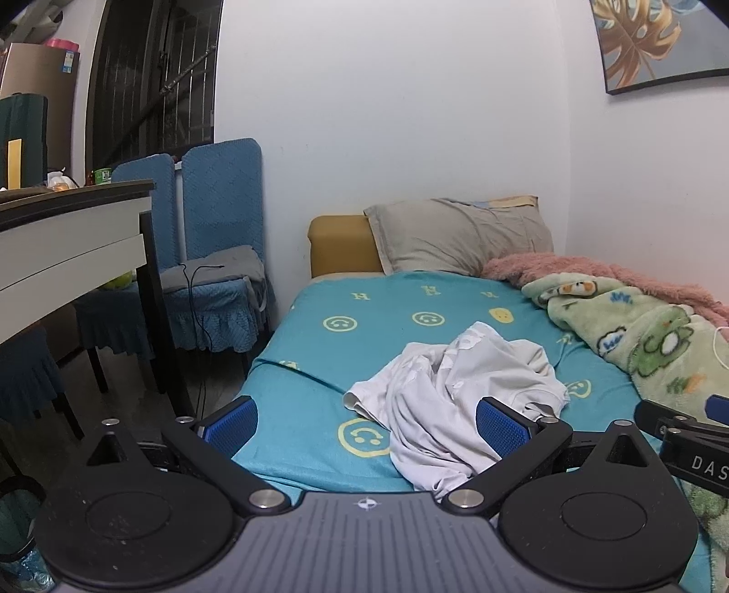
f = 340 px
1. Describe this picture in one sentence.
A robot gripper faces a bed with a teal sheet, a crumpled white cloth, a grey pillow and blankets, with a table and blue-covered chairs to the left.
2. Depth reading at the crumpled white garment @ (451,392)?
43.8 cm.
3. Along the viewing direction, how far away is the surface at (133,388)?
Close to 115.4 cm.
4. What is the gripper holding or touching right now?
Nothing
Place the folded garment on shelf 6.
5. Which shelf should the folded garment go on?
Shelf 6
